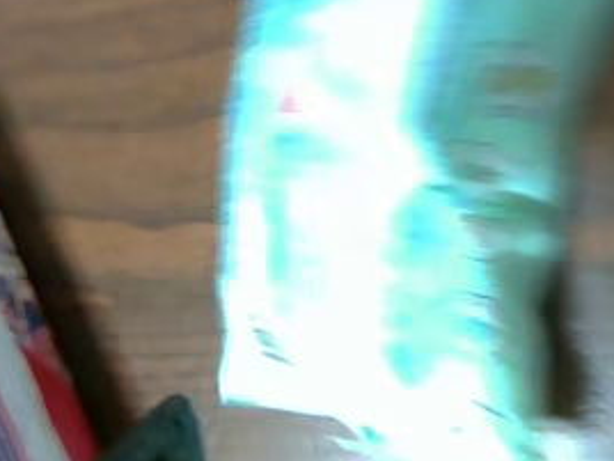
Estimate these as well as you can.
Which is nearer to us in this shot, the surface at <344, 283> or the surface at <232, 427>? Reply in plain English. Closer: the surface at <344, 283>
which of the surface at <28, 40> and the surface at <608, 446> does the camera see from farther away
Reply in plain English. The surface at <28, 40> is more distant.
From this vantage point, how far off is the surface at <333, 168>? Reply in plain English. About 5.1 inches from the camera.
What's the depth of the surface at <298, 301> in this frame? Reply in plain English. Roughly 5.5 inches.
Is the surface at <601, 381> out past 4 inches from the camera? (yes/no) yes
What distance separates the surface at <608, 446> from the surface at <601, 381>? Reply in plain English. 0.6 inches
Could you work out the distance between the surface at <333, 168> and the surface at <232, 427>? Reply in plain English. Estimated: 3.9 inches.
